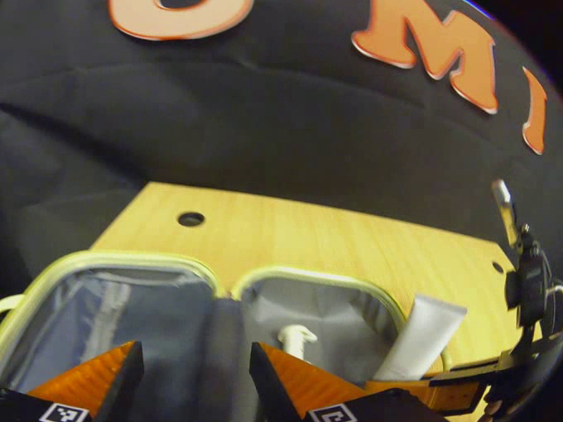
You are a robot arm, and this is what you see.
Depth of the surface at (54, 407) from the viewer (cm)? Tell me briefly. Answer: It's about 3.6 cm away.
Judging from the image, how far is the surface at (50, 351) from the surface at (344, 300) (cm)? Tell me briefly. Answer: About 39.7 cm.
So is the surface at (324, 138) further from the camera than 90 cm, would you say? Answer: No.
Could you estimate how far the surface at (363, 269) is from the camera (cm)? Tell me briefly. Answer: 50.0 cm from the camera.
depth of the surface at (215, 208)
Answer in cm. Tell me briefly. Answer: Somewhere near 59.4 cm.
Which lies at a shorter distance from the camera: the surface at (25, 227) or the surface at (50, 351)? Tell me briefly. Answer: It's the surface at (50, 351).
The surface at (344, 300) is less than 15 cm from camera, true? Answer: No.
